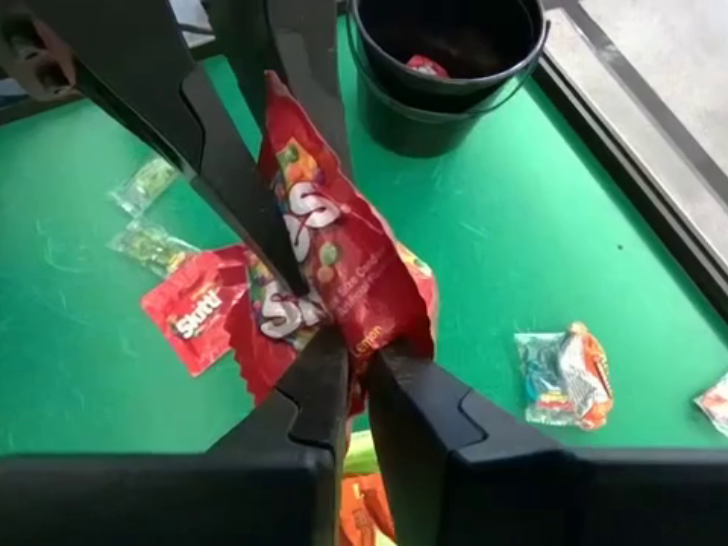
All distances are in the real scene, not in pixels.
spatial distance pixel x=452, y=193 to pixel x=411, y=363: 38.0 cm
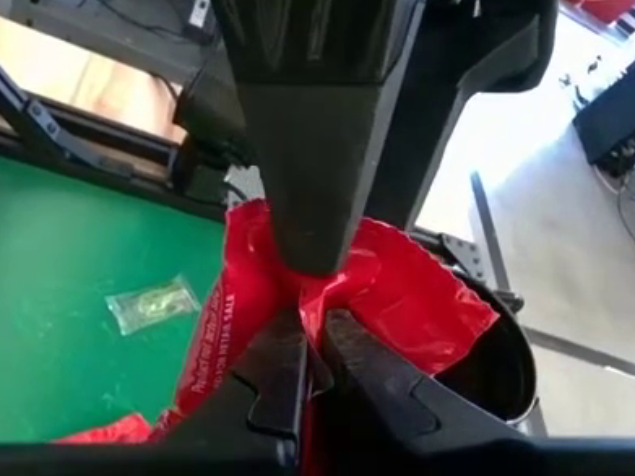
spatial distance pixel x=75, y=455 to pixel x=181, y=270: 46.4 cm
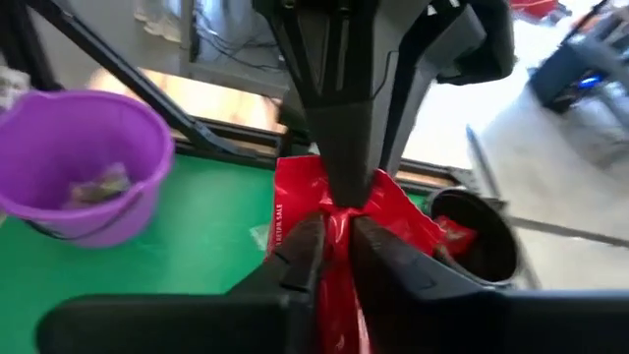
spatial distance pixel x=328, y=79 to pixel x=28, y=89: 47.4 cm
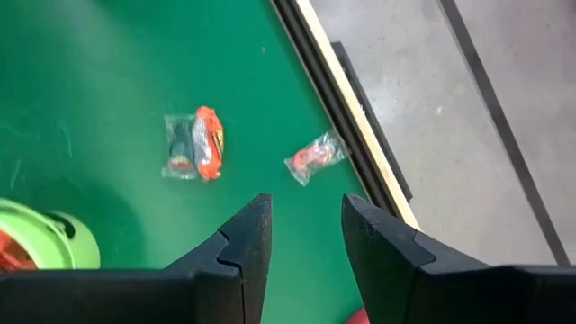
spatial distance pixel x=227, y=149 to pixel x=543, y=65: 182.4 cm
